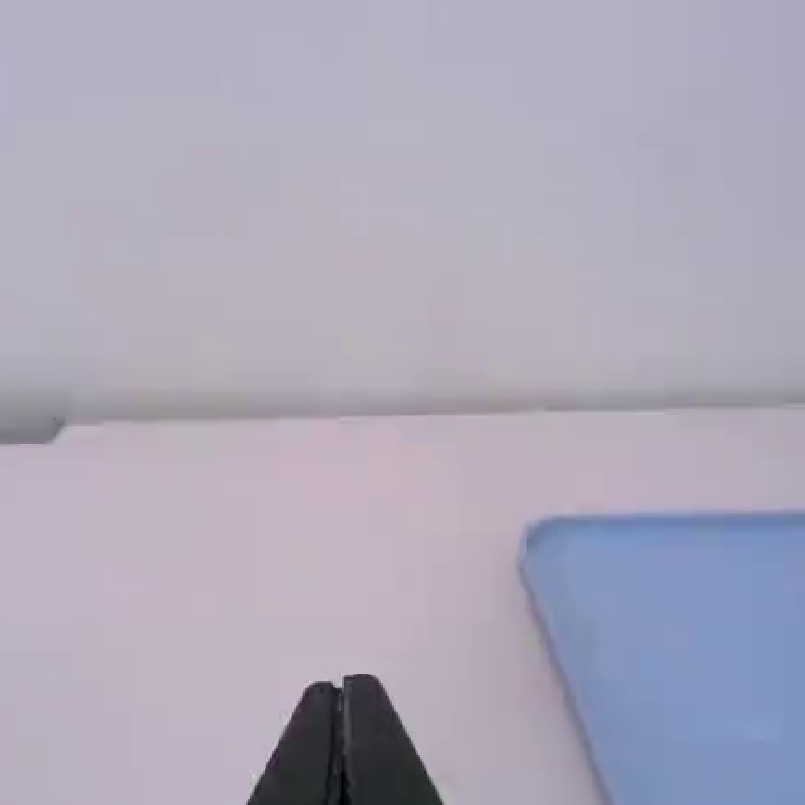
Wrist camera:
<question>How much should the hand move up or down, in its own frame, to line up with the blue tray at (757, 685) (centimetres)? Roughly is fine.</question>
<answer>down: 17 centimeters</answer>
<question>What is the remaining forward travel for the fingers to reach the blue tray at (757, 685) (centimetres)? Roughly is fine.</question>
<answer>approx. 19 centimeters</answer>
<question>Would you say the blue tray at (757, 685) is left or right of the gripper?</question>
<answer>right</answer>
